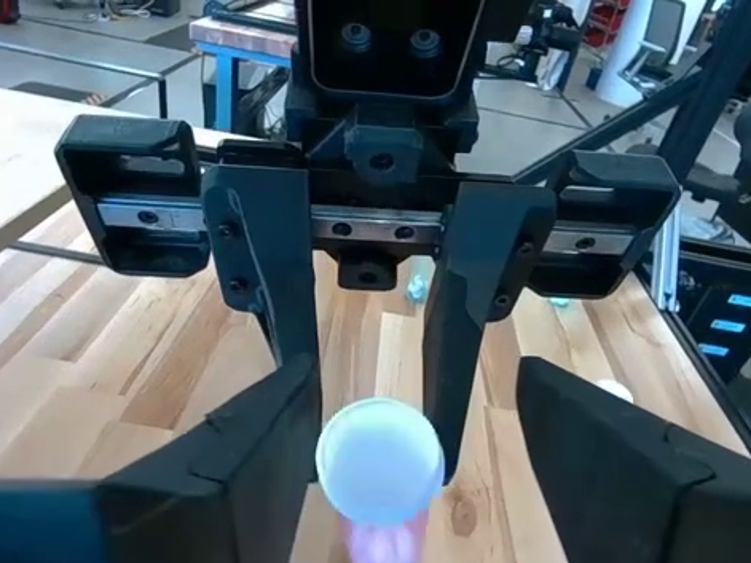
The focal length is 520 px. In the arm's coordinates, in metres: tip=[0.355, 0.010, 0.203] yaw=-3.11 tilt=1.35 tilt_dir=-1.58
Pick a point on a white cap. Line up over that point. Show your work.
White cap: pixel (380, 460)
Going straight down, the gripper lands: below the picture
Offset right in the picture ≈ -0.010 m
Offset up in the picture ≈ -0.017 m (measured parallel to the ground, though from here the point appears above the landing spot)
Picture right, in the arm's axes = (cos(yaw), sin(yaw)) = (cos(-3.11), sin(-3.11)) = (-1.000, -0.032)
Picture up, in the arm's axes = (-sin(yaw), cos(yaw)) = (0.032, -1.000)
Move = offset right × picture right + offset up × picture up = -0.010 × (-1.000, -0.032) + (-0.017) × (0.032, -1.000) = (0.009, 0.017) m
Target = tip + move = (0.355, 0.010) + (0.009, 0.017) = (0.364, 0.027) m
Length of the move = √(0.009² + 0.017²) = 0.019 m
Lined up already (within 0.02 m)? 0.019 < 0.02, so yes
